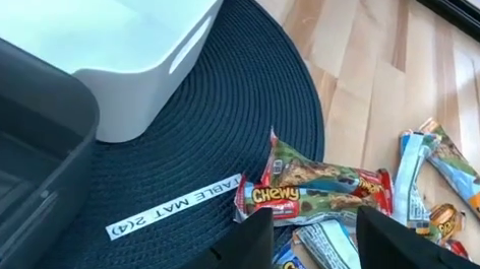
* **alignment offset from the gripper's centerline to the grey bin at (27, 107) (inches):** left: 6.2 / up: 0.9
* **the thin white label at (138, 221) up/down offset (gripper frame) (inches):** down: 1.9
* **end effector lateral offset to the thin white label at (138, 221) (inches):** left: 4.1
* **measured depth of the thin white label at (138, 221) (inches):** 8.1
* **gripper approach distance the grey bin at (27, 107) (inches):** 3.5
